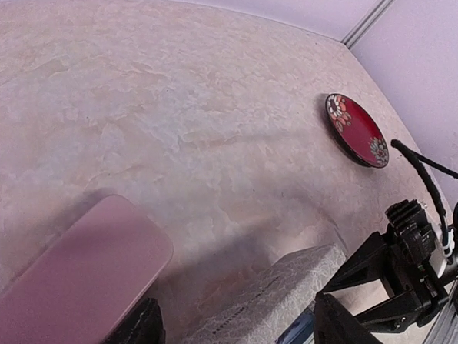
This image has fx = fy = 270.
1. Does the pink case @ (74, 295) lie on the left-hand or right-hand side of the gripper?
Hmm, left.
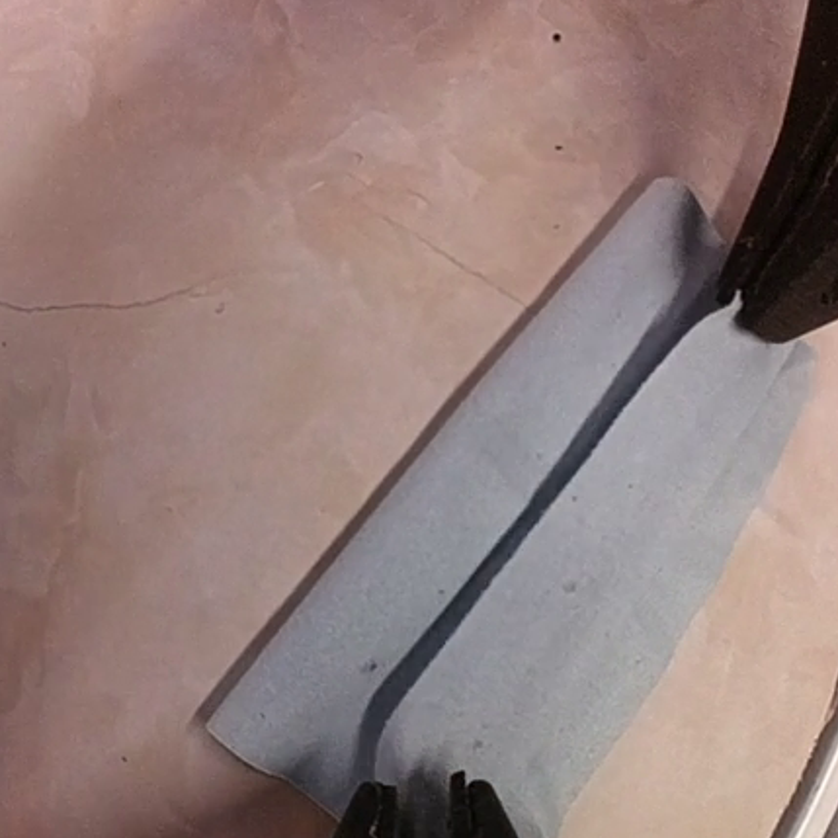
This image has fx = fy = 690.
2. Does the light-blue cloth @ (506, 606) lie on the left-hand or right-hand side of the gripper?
Hmm, right.
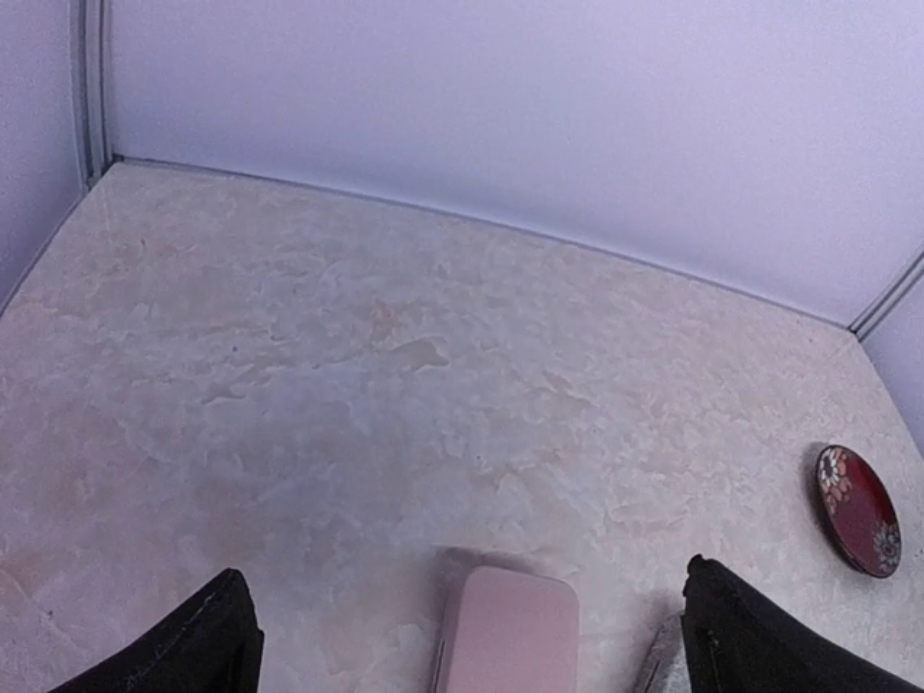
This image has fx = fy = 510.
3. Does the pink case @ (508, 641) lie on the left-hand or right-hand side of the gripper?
Hmm, right.
